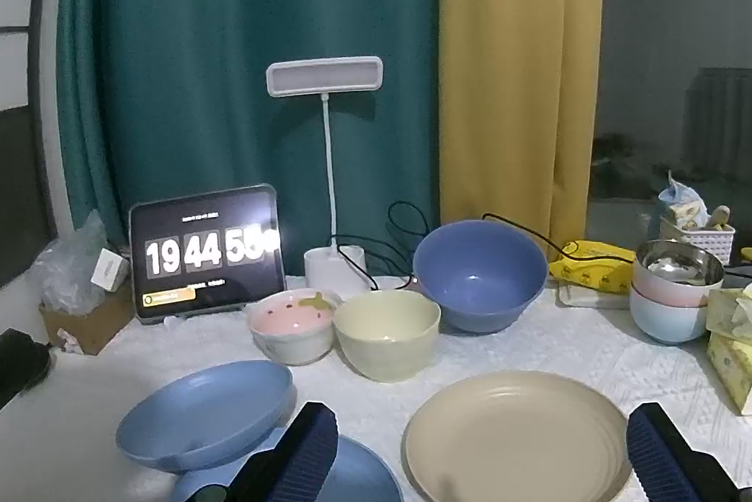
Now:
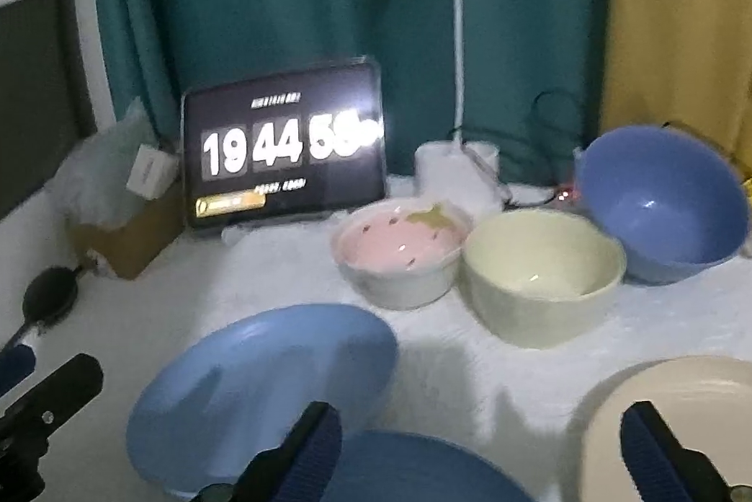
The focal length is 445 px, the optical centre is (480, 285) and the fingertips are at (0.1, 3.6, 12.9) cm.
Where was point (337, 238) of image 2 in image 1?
[250, 319]
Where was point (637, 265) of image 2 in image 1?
[461, 321]
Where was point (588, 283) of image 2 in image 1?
[418, 332]
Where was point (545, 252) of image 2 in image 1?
[390, 315]
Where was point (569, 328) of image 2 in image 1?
[408, 365]
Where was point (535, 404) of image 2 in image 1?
[388, 415]
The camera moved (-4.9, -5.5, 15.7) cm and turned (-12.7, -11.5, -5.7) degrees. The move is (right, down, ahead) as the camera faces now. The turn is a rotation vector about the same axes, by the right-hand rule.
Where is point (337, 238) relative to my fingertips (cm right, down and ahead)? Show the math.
Match in image 1: (250, 319)
Lens distortion: too large to triangulate
Estimated depth: about 35.4 cm
Right of the camera: about -11.9 cm
Down from the camera: about -3.9 cm
From the fingertips = (right, down, depth) - fingertips = (-11.9, -3.9, 35.4) - (0.1, 3.6, 12.9) = (-12.0, -7.5, 22.5) cm
Between the fingers? no
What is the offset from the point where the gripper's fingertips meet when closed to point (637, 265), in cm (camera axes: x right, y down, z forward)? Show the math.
Match in image 1: (461, 321)
Lens distortion: too large to triangulate
Estimated depth: about 34.9 cm
Right of the camera: about 12.9 cm
Down from the camera: about -1.6 cm
From the fingertips = (right, down, depth) - fingertips = (12.9, -1.6, 34.9) - (0.1, 3.6, 12.9) = (12.8, -5.2, 22.0) cm
Between the fingers? no
